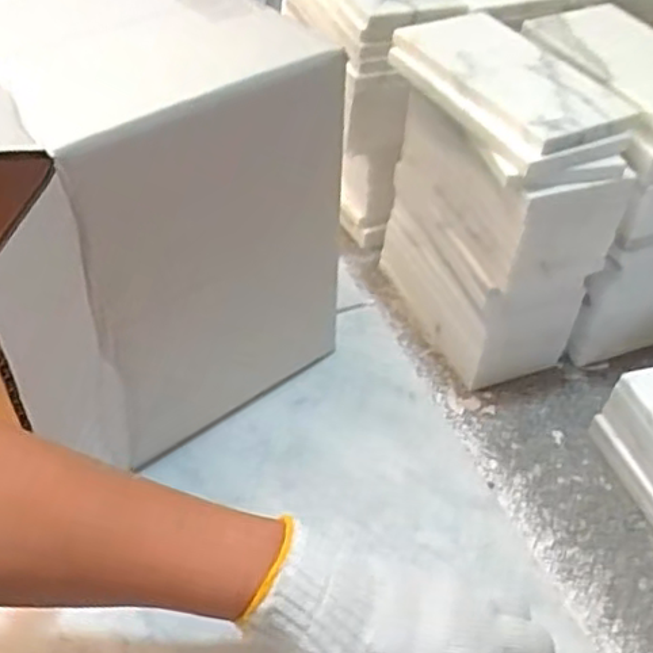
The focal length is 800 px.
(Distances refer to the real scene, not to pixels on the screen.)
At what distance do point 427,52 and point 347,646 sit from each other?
0.367m

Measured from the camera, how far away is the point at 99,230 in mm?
397

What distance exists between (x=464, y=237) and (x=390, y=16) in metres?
0.162

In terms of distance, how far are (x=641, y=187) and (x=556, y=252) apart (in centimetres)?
6.3

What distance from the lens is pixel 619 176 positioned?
48.5 cm

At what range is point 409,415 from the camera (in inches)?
21.68

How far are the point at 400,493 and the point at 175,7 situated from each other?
31.2 centimetres

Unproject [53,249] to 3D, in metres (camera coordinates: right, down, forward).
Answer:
(-0.129, -0.036, 0.384)

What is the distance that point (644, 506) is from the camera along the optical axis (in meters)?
0.501

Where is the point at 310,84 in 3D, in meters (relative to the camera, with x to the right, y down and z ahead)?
(-0.008, -0.123, 0.418)

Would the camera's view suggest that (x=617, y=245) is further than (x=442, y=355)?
No

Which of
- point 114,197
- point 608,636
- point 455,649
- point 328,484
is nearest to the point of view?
point 455,649

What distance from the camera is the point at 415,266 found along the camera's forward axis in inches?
24.51

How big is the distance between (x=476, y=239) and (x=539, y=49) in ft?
0.429

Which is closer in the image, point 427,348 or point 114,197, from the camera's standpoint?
point 114,197

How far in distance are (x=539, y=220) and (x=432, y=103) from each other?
0.111 meters

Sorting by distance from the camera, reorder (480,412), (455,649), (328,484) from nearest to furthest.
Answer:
(455,649), (328,484), (480,412)

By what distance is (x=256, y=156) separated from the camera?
0.428 meters

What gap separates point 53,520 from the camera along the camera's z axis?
0.312 meters

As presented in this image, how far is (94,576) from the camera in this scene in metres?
0.316

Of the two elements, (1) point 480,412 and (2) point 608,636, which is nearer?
(2) point 608,636

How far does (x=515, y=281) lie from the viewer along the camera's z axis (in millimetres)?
507

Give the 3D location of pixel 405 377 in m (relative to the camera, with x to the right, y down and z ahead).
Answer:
(0.056, 0.036, 0.570)
